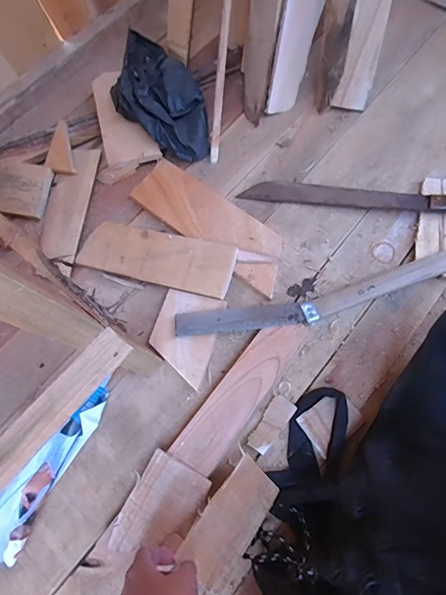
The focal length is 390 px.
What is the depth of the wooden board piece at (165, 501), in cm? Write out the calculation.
Edge pixels: (176, 459), (119, 553)
True size ≈ 13.2 cm
Size in the image = √((176 − 119)² + (553 − 459)²) = 110 px
Distance = focal length × true size / size in the image = 390 × 13.2 / 110 = 46.8 cm
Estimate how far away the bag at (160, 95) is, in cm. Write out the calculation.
Edge pixels: (129, 29), (204, 158)
True size ≈ 26.9 cm
Size in the image = √((204 − 129)² + (158 − 29)²) = 149 px
Distance = focal length × true size / size in the image = 390 × 26.9 / 149 = 70.4 cm
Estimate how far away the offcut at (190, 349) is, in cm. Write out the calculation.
Edge pixels: (224, 300), (194, 390)
True size ≈ 14.1 cm
Size in the image = √((224 − 194)² + (390 − 300)²) = 95 px
Distance = focal length × true size / size in the image = 390 × 14.1 / 95 = 57.9 cm
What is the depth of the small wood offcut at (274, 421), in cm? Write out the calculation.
Edge pixels: (287, 399), (255, 451)
True size ≈ 8.3 cm
Size in the image = √((287 − 255)² + (451 − 399)²) = 61 px
Distance = focal length × true size / size in the image = 390 × 8.3 / 61 = 53.1 cm
